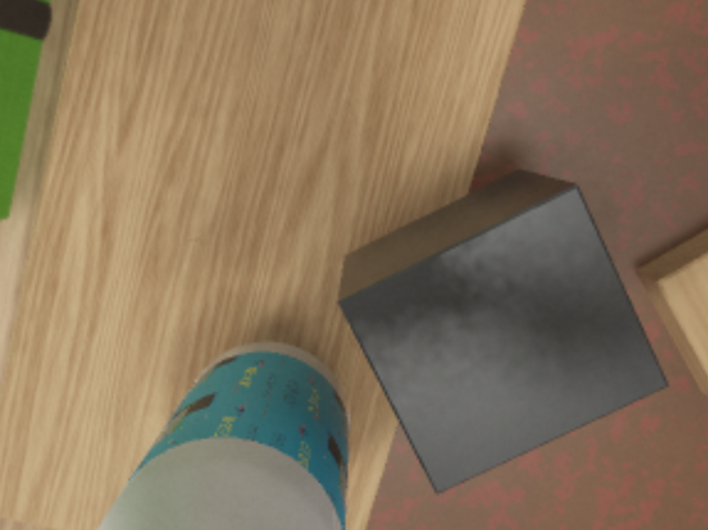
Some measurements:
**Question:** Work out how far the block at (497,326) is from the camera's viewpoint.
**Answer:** Maybe 23.1 centimeters.

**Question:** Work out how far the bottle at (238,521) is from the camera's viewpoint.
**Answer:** Maybe 19.3 centimeters.

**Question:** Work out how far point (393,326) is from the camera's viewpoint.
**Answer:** Maybe 23.1 centimeters.

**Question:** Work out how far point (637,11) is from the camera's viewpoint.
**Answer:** Maybe 30.4 centimeters.

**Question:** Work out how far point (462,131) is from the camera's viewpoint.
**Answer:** Maybe 31.2 centimeters.

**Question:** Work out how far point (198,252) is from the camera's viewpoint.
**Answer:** Maybe 31.9 centimeters.

